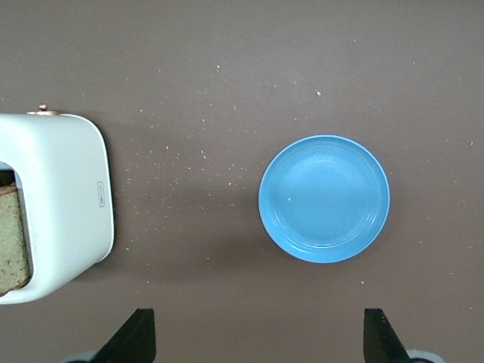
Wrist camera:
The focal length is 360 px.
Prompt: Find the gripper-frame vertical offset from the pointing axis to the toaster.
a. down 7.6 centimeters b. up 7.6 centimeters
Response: b. up 7.6 centimeters

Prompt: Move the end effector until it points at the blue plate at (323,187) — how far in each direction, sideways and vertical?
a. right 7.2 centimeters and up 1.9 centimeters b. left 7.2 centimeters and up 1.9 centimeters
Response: a. right 7.2 centimeters and up 1.9 centimeters

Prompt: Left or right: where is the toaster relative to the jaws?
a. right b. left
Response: b. left

